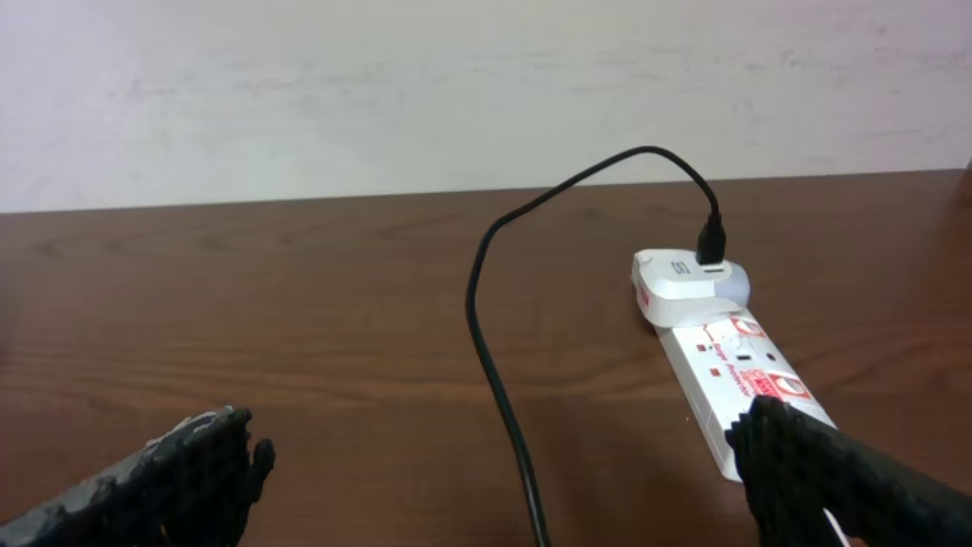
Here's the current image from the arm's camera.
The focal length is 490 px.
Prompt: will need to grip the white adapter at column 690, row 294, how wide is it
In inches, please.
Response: about 2.9 inches

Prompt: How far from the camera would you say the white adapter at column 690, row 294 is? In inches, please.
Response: about 12.8 inches

